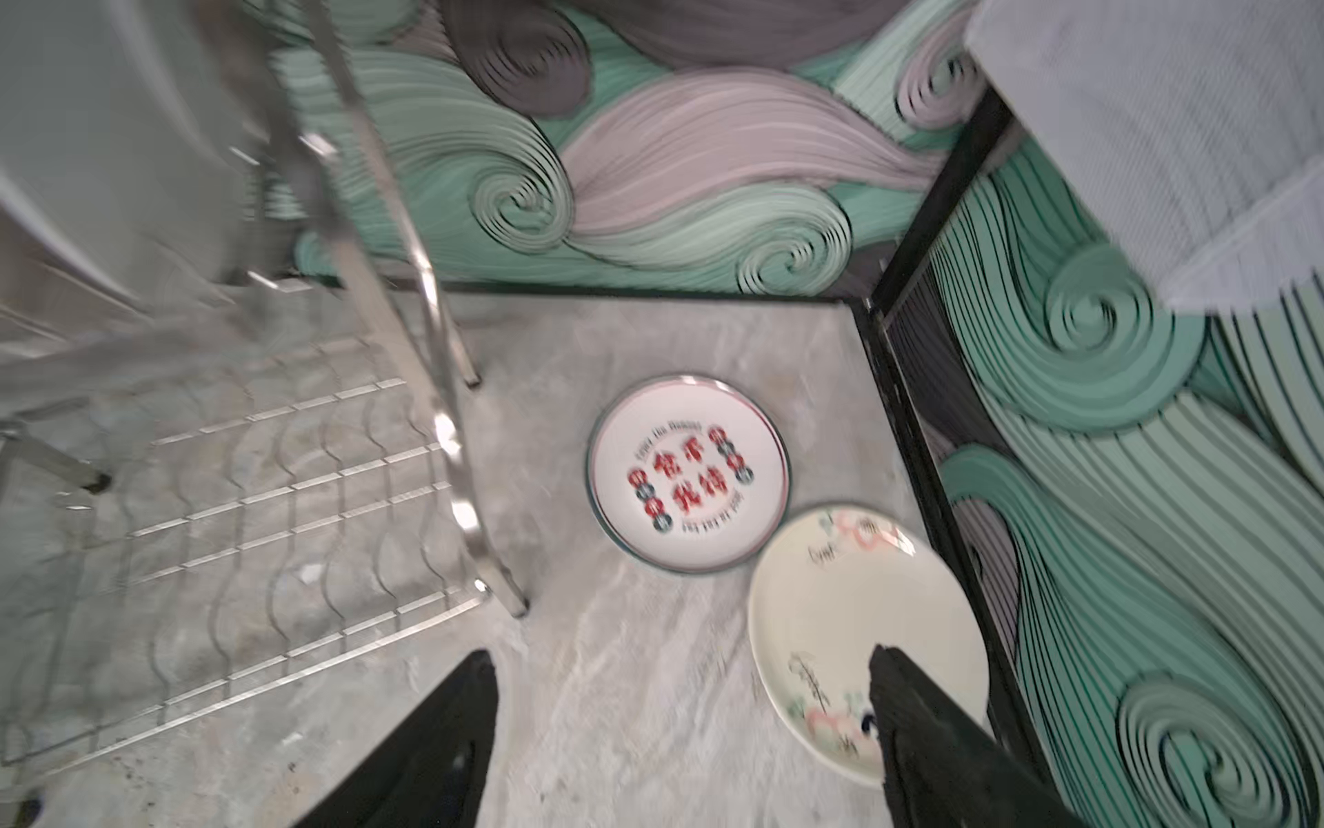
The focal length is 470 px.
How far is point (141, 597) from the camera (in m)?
0.36
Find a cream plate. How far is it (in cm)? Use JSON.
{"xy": [825, 609], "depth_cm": 40.6}
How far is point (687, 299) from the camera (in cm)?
59.7
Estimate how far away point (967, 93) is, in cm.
46.1
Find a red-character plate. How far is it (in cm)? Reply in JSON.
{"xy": [688, 473], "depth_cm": 46.2}
